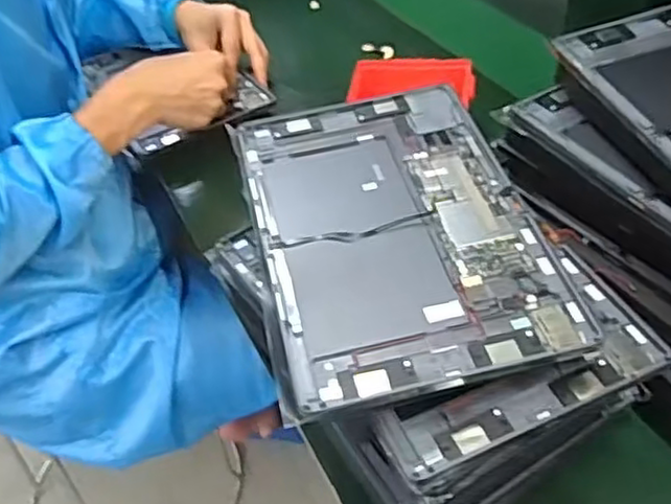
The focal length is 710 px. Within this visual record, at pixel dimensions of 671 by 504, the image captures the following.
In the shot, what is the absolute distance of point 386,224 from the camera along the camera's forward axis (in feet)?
1.497

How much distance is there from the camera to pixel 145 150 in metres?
0.758

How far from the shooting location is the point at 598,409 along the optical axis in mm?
466

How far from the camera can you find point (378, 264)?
436 mm

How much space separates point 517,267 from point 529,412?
8.6cm

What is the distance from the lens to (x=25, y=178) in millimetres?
634

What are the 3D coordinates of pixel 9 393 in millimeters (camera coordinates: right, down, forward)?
(-355, 154, 775)

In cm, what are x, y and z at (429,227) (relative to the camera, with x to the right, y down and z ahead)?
(6.0, -1.6, 45.3)

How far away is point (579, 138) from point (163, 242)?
51.8cm

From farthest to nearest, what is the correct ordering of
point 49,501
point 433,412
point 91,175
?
point 49,501, point 91,175, point 433,412

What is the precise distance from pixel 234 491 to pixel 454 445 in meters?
0.980

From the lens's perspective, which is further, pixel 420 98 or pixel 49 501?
pixel 49 501

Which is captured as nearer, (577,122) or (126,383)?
(577,122)

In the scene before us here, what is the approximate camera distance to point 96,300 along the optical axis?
740 mm

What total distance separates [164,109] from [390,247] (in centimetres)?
35.2

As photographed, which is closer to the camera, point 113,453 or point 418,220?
point 418,220

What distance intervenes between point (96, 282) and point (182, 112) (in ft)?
0.646

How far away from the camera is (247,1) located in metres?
1.059

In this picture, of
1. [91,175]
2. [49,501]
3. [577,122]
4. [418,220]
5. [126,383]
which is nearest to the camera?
[418,220]

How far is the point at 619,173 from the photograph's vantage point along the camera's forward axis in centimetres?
48.0

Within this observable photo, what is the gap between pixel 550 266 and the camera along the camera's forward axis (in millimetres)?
422

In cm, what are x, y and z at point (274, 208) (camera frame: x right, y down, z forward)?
(-4.1, -2.9, 47.7)

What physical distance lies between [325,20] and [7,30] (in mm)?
466
